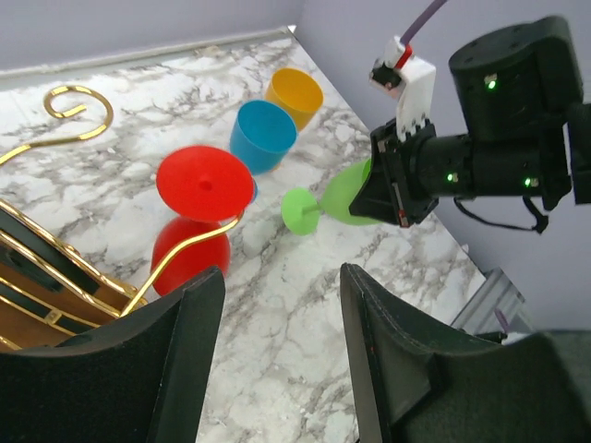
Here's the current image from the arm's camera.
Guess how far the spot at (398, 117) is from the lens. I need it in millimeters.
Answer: ~322 millimetres
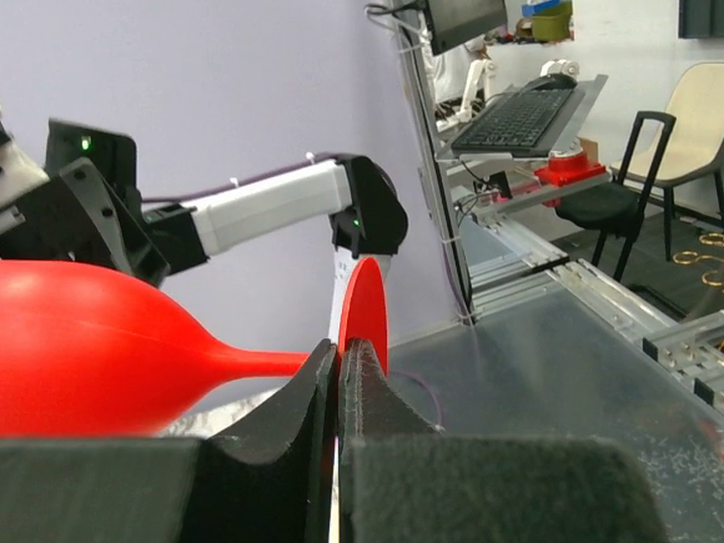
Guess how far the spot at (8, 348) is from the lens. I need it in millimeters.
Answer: ~157 millimetres
